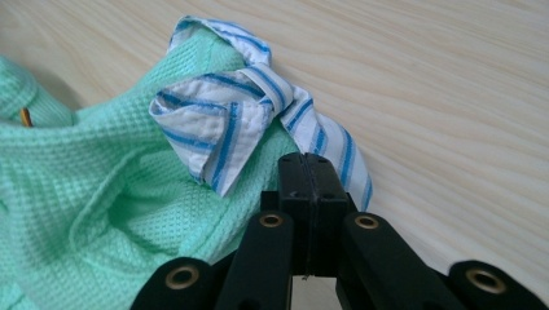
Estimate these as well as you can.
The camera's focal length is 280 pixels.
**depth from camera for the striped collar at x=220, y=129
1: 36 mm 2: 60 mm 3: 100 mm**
3

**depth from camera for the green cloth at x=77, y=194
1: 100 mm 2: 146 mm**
1

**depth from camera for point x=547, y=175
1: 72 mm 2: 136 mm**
2

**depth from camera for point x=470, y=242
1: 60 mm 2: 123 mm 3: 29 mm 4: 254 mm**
2

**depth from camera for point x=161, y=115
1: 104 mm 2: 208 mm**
1

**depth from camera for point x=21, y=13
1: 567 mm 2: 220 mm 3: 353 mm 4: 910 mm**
2

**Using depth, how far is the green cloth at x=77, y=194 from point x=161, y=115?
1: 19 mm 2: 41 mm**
2

